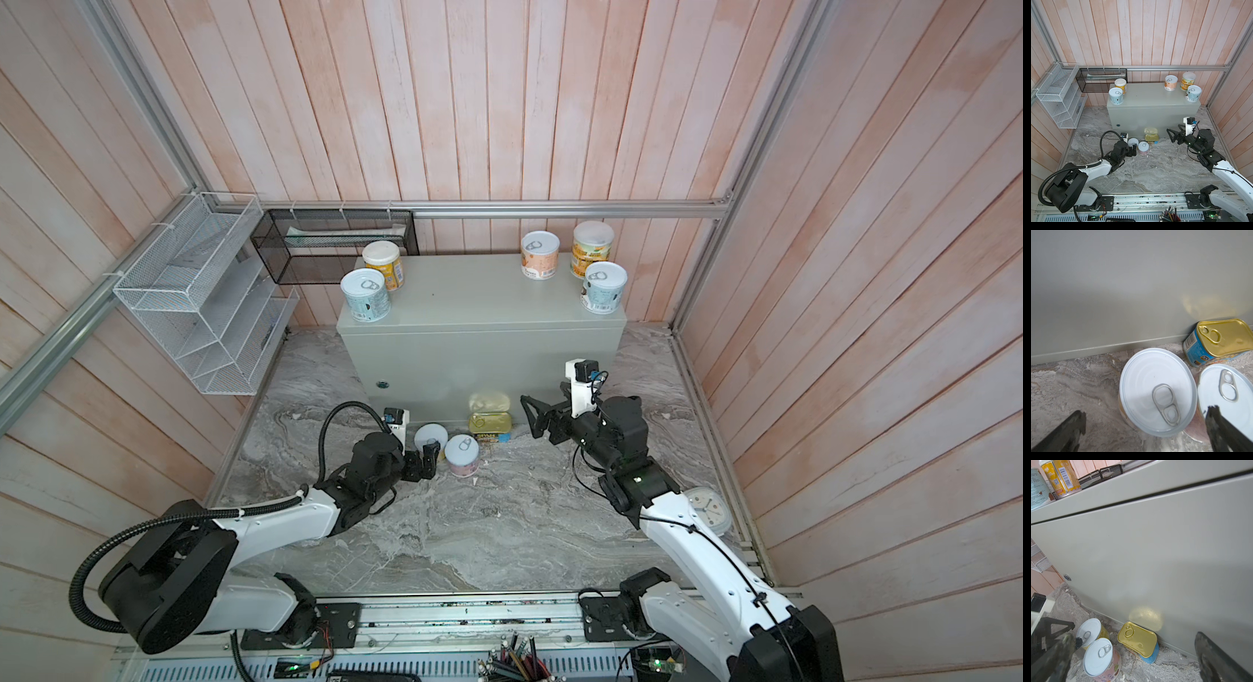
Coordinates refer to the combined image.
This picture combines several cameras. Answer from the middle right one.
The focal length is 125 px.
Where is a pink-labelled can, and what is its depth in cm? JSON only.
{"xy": [1231, 403], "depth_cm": 12.7}
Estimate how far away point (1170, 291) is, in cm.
12.1
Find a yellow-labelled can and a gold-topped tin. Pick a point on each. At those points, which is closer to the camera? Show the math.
Yellow-labelled can: pixel (1157, 391), depth ≈ 11.8 cm
Gold-topped tin: pixel (1227, 337), depth ≈ 18.7 cm
Comparison: 11.8 < 18.7
Closer to the camera: yellow-labelled can
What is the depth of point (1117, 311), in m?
0.124
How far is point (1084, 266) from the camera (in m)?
0.082
